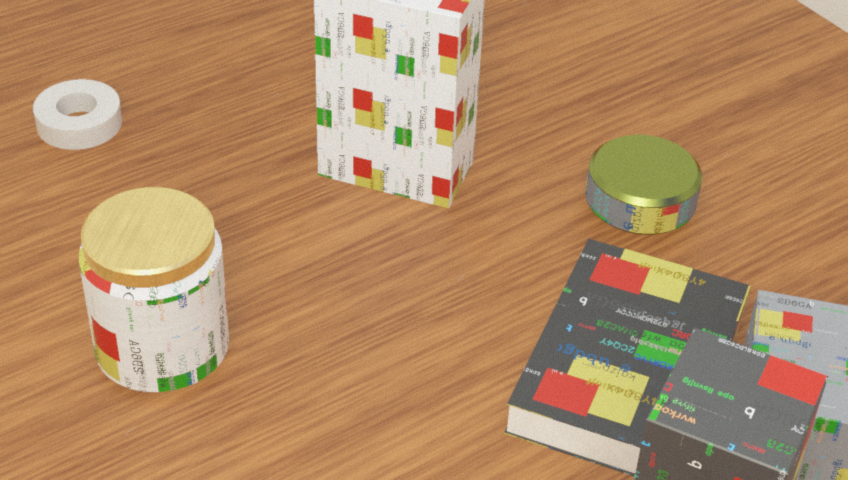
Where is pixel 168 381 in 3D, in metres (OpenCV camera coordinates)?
(-0.165, 0.092, 0.938)

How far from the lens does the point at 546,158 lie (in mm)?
1147

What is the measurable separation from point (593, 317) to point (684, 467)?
12.26 inches

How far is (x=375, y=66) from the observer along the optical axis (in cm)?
103.4

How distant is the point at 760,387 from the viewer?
67.7 centimetres

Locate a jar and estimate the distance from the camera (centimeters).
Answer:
(154, 289), 88.8 centimeters

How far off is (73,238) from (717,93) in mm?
542

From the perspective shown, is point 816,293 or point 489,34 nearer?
point 816,293

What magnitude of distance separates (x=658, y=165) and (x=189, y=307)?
1.260 feet

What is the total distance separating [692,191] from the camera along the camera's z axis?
1070mm

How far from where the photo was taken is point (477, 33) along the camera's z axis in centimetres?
104.4

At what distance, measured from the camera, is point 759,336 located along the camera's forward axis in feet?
2.940

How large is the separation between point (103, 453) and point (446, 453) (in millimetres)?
216

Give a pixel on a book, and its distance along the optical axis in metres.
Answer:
(615, 351), 0.952 metres

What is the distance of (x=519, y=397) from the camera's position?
91.9cm

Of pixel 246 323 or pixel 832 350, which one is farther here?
pixel 246 323

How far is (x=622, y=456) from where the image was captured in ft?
2.974

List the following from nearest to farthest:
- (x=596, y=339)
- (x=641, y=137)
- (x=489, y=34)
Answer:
1. (x=596, y=339)
2. (x=641, y=137)
3. (x=489, y=34)

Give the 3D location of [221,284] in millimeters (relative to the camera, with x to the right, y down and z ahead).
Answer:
(-130, 29, 931)
